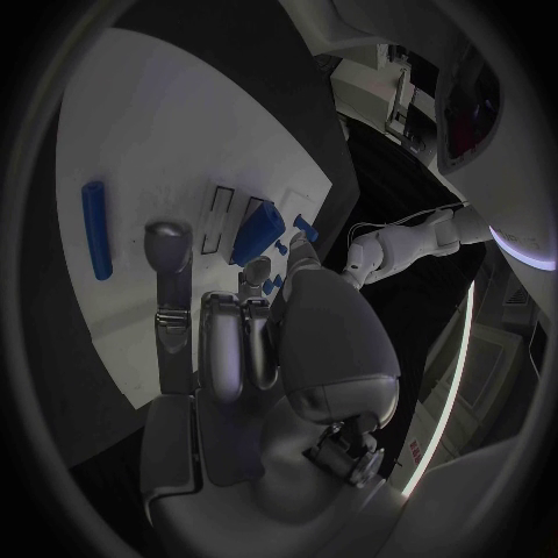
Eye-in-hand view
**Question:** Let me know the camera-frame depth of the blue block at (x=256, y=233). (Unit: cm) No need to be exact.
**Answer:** 15 cm

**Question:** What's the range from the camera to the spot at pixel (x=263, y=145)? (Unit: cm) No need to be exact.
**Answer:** 14 cm

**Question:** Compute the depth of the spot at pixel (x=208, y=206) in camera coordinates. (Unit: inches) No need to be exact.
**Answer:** 5 in

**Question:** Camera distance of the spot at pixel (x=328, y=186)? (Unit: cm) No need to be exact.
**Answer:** 31 cm

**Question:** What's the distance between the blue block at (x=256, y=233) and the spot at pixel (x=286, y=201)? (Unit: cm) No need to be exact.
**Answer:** 9 cm

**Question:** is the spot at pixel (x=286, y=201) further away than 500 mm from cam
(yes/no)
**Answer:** no

